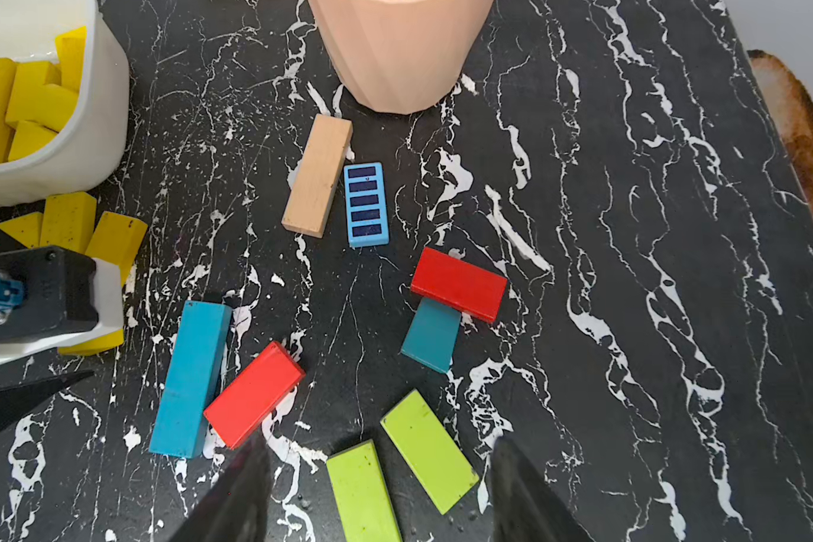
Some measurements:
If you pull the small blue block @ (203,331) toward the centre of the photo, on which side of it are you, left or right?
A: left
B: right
B: right
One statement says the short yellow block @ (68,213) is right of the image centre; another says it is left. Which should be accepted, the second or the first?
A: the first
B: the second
B: the second
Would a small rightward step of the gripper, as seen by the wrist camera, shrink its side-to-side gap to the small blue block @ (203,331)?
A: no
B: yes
A: no
